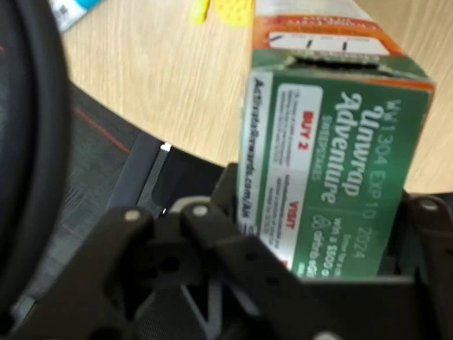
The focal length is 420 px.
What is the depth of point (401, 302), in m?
0.091
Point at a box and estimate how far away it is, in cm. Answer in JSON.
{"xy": [339, 91], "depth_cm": 10.8}
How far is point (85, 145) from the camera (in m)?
1.411
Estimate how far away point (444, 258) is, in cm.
9.6
